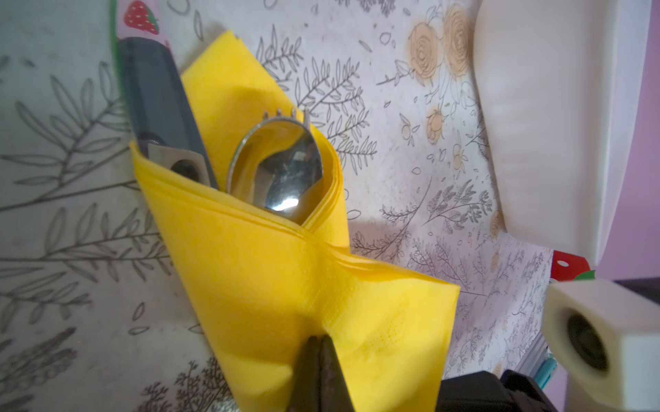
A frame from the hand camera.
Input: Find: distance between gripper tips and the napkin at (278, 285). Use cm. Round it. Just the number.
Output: 4
